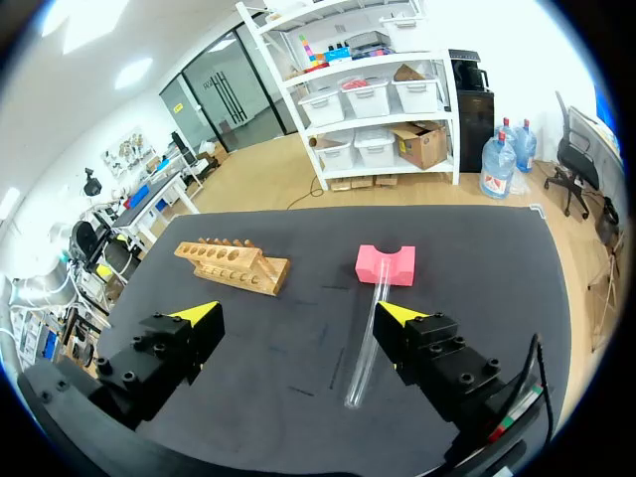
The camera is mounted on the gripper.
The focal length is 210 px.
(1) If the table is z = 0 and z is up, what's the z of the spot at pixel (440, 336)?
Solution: 192 mm
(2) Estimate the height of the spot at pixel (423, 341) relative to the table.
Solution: 196 mm
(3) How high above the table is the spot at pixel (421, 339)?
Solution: 197 mm
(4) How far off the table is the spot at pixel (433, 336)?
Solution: 194 mm
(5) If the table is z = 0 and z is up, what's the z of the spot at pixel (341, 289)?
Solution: 0 mm
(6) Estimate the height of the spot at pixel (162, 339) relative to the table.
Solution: 229 mm
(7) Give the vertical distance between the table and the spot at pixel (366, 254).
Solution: 39 mm
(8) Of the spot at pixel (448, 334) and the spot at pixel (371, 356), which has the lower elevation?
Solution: The spot at pixel (371, 356)
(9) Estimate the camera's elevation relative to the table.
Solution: 277 mm
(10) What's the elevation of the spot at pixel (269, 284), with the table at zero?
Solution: 16 mm
